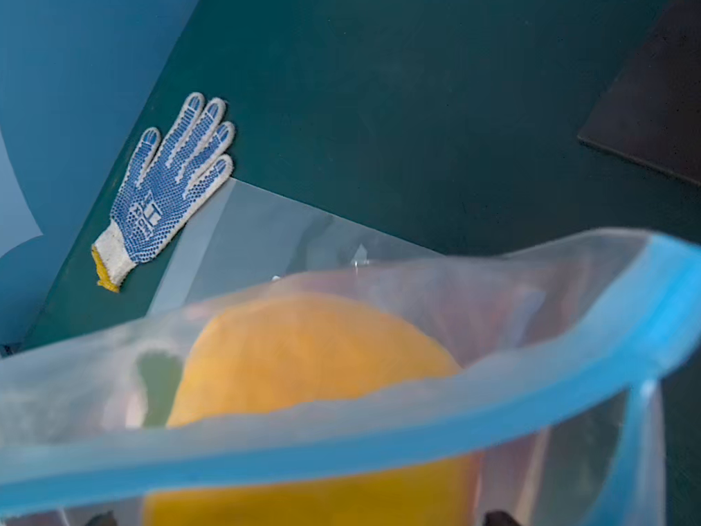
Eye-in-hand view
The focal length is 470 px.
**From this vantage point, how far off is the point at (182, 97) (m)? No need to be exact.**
0.52

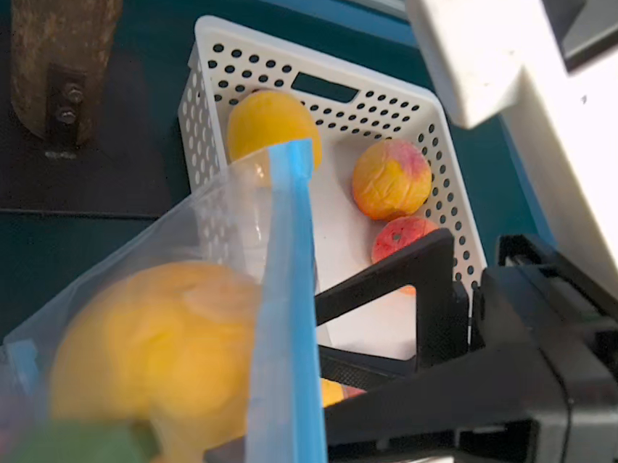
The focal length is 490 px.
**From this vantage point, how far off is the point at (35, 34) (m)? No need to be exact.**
0.28

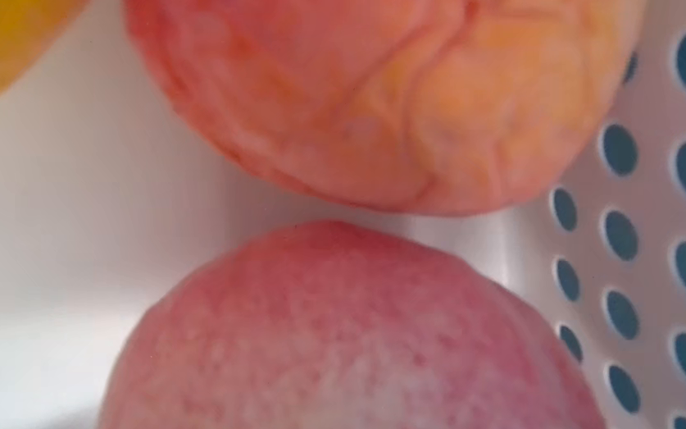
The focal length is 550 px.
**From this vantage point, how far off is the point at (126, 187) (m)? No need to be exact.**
0.11

